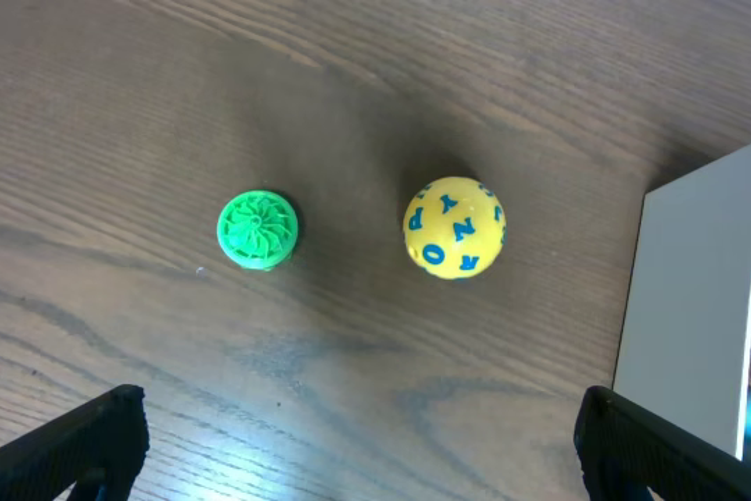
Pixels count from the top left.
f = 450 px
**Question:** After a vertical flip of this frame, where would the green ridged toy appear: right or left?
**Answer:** left

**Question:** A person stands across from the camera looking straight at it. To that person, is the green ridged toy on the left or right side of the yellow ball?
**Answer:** right

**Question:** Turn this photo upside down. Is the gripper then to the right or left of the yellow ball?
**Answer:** right

